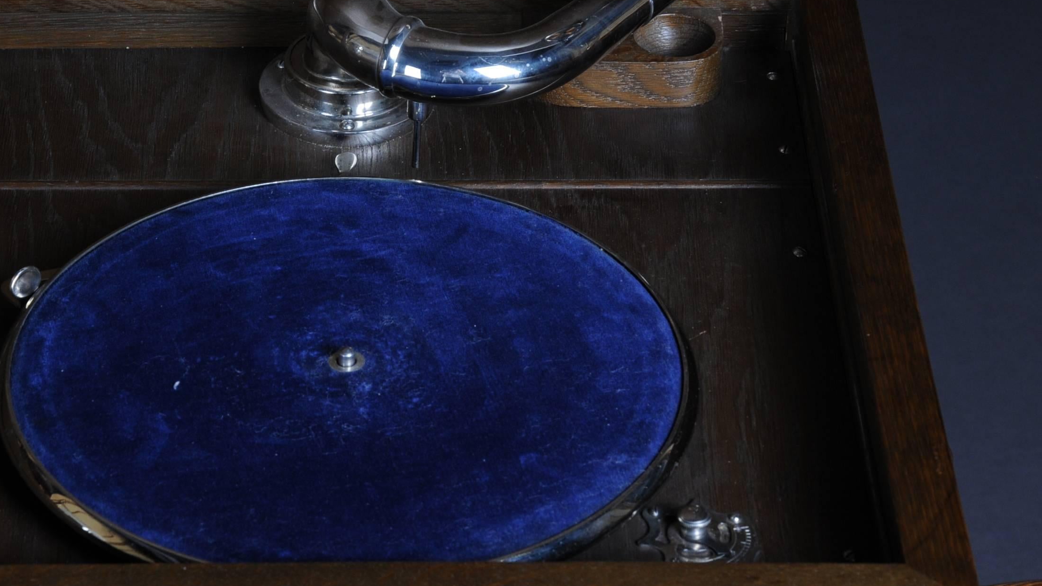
**Question:** From where this photo was taken, how far away is the turntable platter, in centimetres?
**Answer:** 116.7 cm

**Question:** The turntable platter at (341, 380) and the metal platter rim at (524, 554): distance, in centimetres?
**Answer:** 12.8 cm

**Question:** How long is the turntable platter in actual size, in centimetres?
**Answer:** 29.9 cm

